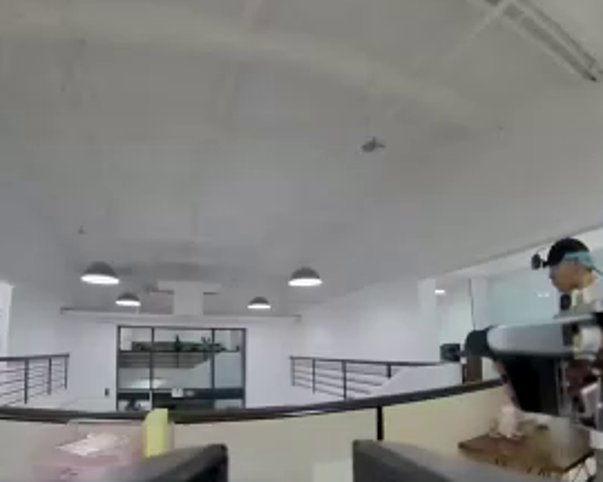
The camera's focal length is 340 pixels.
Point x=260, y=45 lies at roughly 2625mm from the camera.
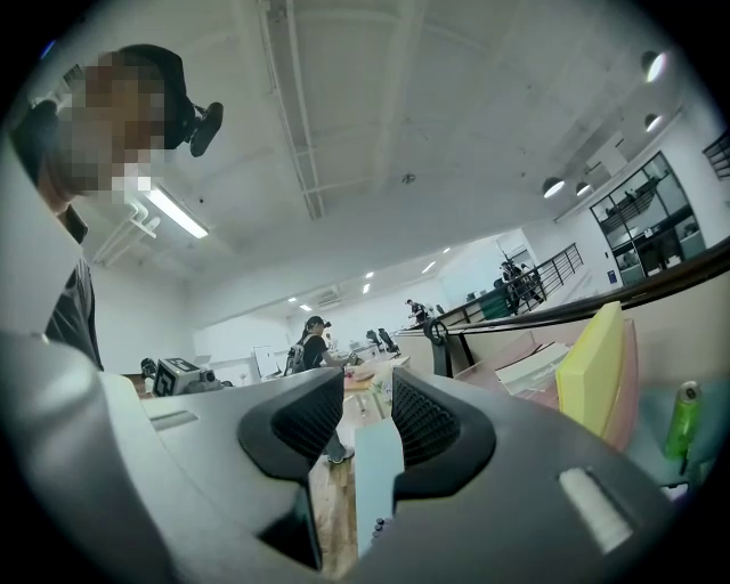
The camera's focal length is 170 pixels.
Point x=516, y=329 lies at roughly 613mm from the camera.
